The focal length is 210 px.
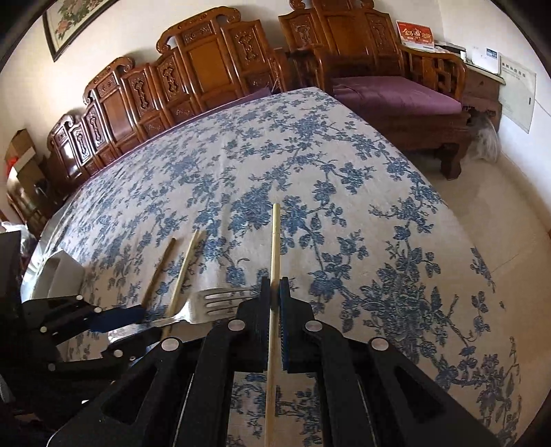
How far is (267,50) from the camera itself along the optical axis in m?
0.840

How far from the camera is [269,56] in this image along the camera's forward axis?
34.09 inches

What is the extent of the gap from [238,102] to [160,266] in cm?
103.5

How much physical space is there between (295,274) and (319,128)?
0.255 meters

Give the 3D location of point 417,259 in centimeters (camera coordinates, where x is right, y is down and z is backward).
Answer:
(11.5, 2.2, -14.1)

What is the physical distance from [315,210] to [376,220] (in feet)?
0.196

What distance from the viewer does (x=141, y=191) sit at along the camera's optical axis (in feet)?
1.134

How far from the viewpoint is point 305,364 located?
6.6cm

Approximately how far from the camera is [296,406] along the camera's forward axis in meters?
0.101

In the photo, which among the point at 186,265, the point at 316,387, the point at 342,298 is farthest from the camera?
the point at 186,265

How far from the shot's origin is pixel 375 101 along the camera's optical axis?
1.856ft

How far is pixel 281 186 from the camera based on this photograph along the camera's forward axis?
0.236 meters

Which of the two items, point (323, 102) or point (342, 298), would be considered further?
point (323, 102)

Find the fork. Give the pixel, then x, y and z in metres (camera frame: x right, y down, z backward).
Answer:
(214, 303), at (-0.047, 0.055, -0.154)

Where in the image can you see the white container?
(59, 272)

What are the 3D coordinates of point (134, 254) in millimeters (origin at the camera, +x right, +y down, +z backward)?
(-181, 29, -232)

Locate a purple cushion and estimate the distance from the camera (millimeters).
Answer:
(396, 93), 589 millimeters

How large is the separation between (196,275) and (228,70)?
47.04 inches

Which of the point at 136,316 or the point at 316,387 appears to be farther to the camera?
the point at 136,316

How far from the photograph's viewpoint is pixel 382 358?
0.057m
